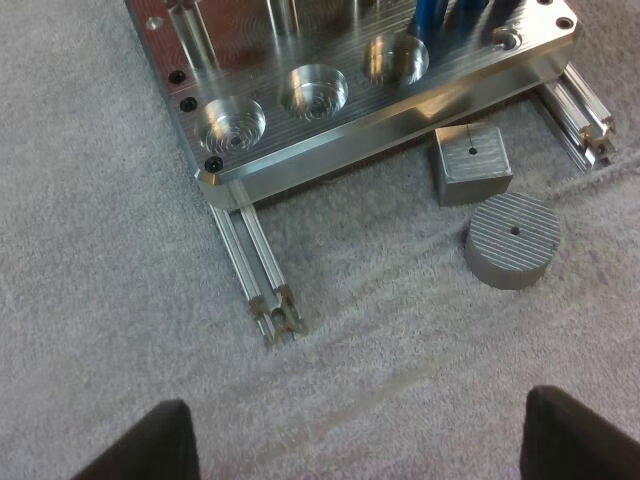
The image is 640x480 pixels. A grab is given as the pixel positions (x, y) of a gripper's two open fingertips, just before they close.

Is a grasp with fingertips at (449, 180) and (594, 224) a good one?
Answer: No

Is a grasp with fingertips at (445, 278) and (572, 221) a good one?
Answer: Yes

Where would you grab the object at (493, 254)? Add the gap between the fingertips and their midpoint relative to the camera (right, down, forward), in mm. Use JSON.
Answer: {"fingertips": [[450, 223], [567, 271]], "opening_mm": 72, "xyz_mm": [103, -2, 360]}

